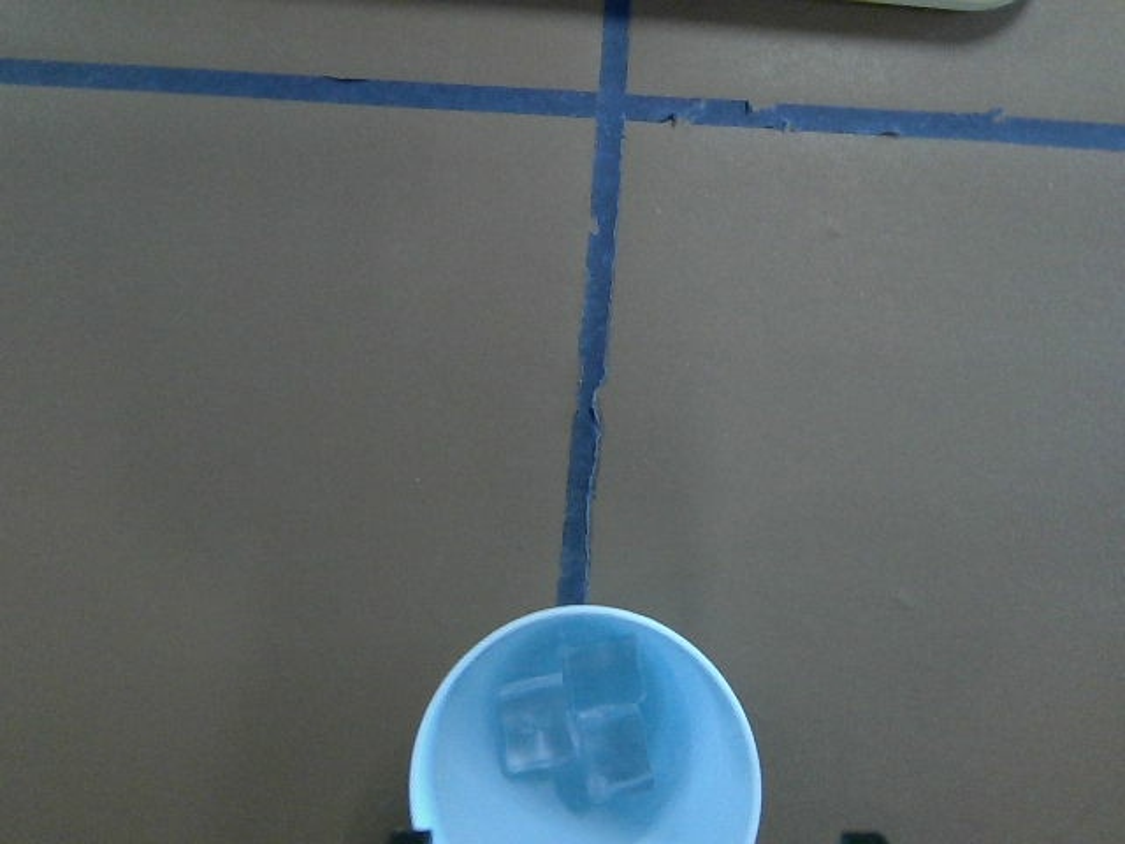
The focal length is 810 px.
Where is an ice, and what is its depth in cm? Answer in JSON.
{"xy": [533, 704], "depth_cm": 24.9}
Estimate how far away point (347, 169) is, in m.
0.283
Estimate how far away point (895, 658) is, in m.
0.258
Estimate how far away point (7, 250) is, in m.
0.282
